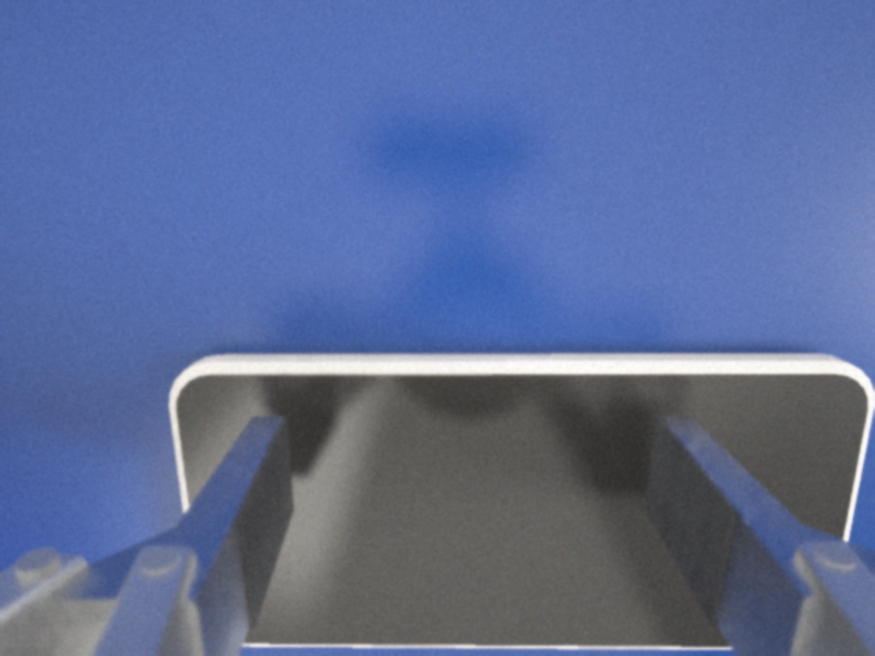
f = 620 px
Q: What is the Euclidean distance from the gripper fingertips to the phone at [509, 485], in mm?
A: 13
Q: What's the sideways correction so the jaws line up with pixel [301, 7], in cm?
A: left: 3.2
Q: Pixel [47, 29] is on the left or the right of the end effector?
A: left
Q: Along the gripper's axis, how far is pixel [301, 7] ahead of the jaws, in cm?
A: 2.0
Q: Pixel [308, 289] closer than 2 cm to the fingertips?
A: no
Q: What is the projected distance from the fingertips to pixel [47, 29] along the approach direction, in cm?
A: 2.1
